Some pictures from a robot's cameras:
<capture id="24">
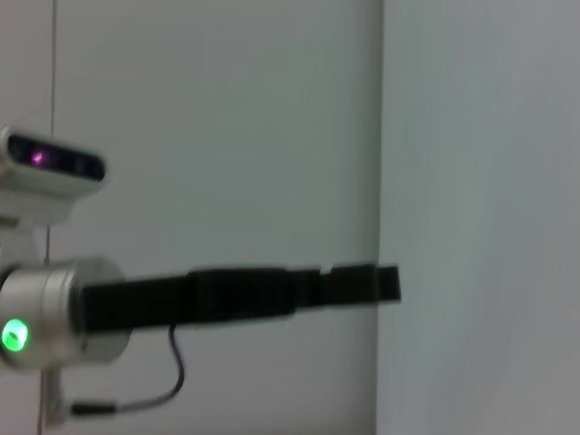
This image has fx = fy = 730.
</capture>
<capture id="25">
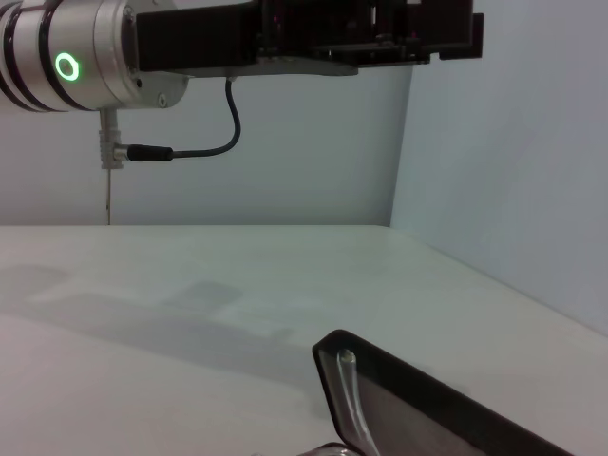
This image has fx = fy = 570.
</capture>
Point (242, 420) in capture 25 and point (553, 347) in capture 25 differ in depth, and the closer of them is point (242, 420) in capture 25.
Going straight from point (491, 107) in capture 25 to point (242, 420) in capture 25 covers 42 cm.
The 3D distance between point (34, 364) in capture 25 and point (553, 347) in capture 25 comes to 36 cm.
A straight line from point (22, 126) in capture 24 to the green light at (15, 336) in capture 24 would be 36 cm long.
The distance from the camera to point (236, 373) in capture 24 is 73 cm.
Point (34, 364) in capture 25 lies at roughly 33 cm from the camera.
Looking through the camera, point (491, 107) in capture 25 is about 58 cm away.
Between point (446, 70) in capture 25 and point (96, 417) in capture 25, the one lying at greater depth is point (446, 70) in capture 25.
